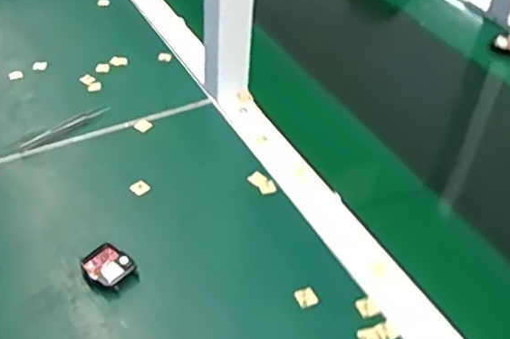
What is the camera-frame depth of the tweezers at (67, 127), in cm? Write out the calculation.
Opposite edges: (18, 151), (108, 110)
Physical size parallel to the image plane ≈ 11.1 cm
Size in the image = sqrt((108 - 18)^2 + (151 - 110)^2) = 99 px
Focal length ≈ 610 px
Distance from the camera = focal length * physical size / size in the image = 610 * 11.1 / 99 = 68.4 cm
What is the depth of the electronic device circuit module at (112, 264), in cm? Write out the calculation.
Opposite edges: (89, 284), (127, 254)
Physical size parallel to the image plane ≈ 4.3 cm
Size in the image = sqrt((127 - 89)^2 + (284 - 254)^2) = 48 px
Distance from the camera = focal length * physical size / size in the image = 610 * 4.3 / 48 = 54.6 cm
